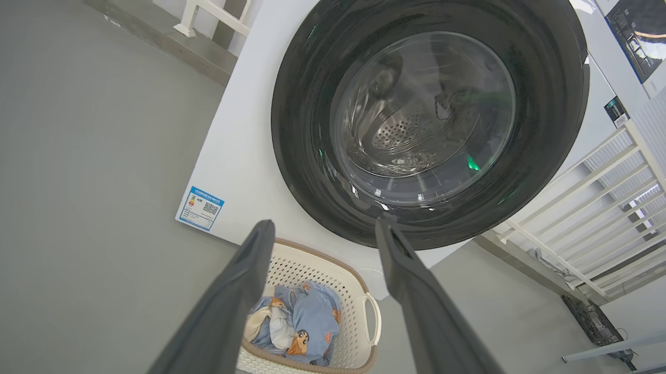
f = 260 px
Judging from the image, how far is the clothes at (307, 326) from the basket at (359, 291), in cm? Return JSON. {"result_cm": 15.3}
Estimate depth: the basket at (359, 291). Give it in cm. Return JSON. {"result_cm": 56.8}
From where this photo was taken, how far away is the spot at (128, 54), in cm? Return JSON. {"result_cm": 86.4}
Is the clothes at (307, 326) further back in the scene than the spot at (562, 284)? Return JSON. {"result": false}
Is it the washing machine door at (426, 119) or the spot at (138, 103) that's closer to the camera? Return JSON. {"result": "washing machine door at (426, 119)"}
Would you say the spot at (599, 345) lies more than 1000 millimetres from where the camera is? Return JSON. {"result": true}
